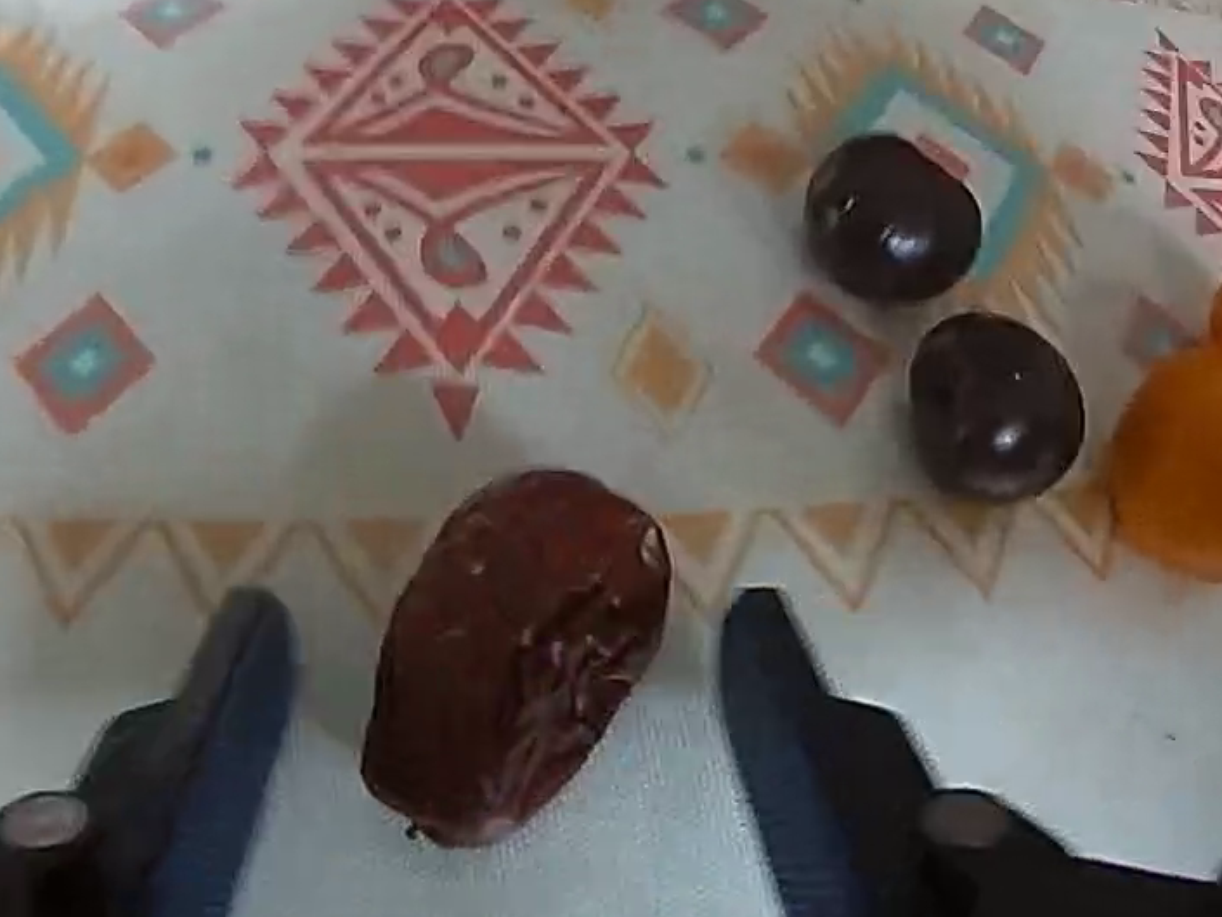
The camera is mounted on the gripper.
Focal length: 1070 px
Query: Any idea how wide the date is? Reply in plain English.
Result: Approximately 1.0 in.
